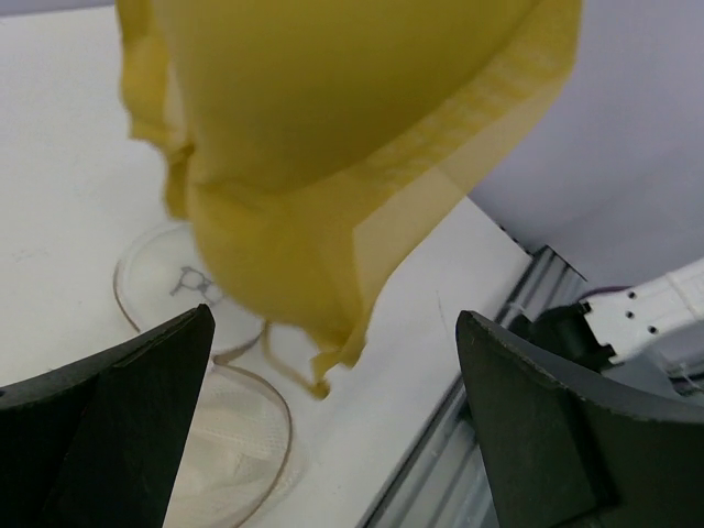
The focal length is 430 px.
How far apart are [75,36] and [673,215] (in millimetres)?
847

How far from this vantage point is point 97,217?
0.438m

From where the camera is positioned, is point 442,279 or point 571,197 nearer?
point 442,279

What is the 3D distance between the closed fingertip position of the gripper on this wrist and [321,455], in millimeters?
306

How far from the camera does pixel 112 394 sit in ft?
0.289

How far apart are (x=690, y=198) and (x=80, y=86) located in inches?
31.65

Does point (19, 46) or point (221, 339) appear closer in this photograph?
point (221, 339)

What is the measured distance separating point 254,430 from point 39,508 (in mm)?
343

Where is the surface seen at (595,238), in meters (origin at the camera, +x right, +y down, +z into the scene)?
(0.395, -0.046, 0.688)

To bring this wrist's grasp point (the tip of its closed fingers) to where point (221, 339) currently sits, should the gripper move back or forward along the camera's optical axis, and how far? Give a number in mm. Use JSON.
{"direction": "forward", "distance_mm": 275}

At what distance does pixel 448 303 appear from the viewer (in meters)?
0.580

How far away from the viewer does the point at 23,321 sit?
1.189 feet

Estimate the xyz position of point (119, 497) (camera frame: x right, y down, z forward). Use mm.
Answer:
(-49, 49, 91)

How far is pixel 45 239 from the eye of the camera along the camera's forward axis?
1.329 ft

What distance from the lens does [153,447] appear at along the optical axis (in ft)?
0.350

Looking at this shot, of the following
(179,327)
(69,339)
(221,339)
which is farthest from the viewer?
(221,339)

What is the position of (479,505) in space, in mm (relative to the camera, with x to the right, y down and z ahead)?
(135, 250, 446)

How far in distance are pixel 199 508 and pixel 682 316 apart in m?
0.441

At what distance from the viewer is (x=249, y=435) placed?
0.390 metres

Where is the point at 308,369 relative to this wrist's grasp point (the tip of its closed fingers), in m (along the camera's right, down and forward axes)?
(-0.038, 0.088, 0.298)

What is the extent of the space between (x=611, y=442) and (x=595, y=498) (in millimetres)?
12

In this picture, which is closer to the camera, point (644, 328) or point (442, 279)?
point (644, 328)

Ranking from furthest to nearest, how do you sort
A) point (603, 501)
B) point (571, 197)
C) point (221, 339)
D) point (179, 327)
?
point (571, 197) > point (221, 339) > point (179, 327) > point (603, 501)

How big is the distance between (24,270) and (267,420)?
0.851 feet

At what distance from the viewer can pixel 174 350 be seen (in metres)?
0.119

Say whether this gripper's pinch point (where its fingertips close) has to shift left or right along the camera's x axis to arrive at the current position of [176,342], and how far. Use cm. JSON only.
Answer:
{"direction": "left", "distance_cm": 4.3}

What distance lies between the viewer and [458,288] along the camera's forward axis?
602 millimetres
